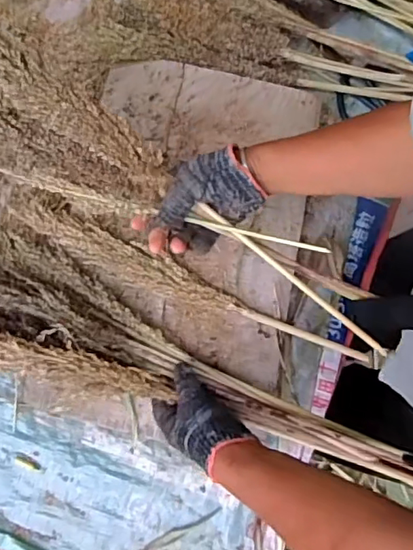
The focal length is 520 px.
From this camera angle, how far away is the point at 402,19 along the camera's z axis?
73.5 centimetres

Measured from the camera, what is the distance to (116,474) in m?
0.697

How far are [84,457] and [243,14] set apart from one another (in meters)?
0.628

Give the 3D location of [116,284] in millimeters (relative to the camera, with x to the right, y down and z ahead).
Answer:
(-117, 5, 671)

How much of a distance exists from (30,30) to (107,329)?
0.474 meters

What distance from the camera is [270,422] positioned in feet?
2.018

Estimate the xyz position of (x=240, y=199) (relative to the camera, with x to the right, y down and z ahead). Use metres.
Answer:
(0.032, -0.081, 0.526)

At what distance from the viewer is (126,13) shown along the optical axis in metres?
0.719

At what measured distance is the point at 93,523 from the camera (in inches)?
27.53

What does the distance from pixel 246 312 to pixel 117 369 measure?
17.3cm

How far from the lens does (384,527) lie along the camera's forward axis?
1.366 ft

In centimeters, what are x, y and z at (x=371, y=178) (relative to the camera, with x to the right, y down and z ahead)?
(14.3, -8.9, 46.1)

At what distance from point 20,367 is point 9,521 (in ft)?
0.731

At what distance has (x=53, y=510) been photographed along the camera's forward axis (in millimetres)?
695

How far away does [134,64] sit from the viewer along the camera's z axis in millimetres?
689

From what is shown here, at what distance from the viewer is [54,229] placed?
0.662 meters
